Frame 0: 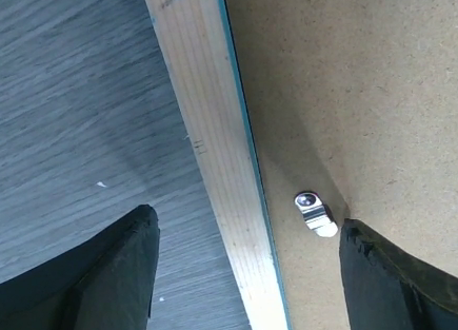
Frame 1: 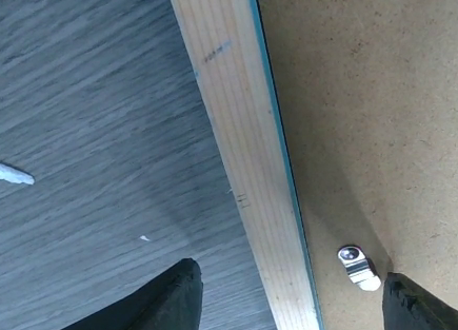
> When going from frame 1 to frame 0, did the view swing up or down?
down
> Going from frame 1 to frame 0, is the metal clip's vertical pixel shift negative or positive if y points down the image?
negative
